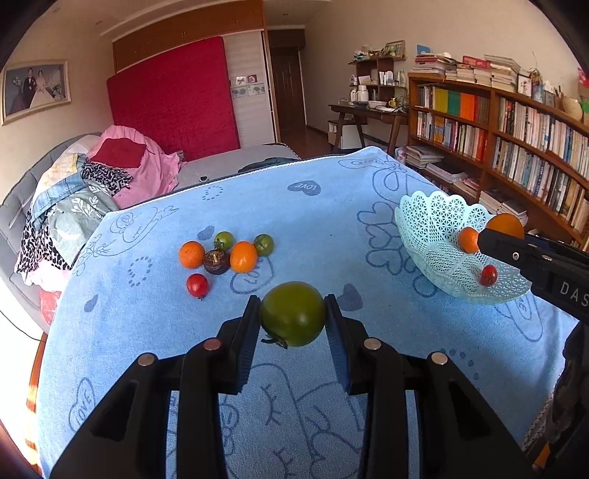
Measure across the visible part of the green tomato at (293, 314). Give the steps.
Physical size ≈ 3.5 cm
Opposite edges: (290, 281), (296, 347)
Size in the image = √((296 - 290)² + (347 - 281)²) = 66 px
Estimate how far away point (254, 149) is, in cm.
214.0
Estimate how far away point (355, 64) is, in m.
2.132
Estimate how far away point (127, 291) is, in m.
0.270
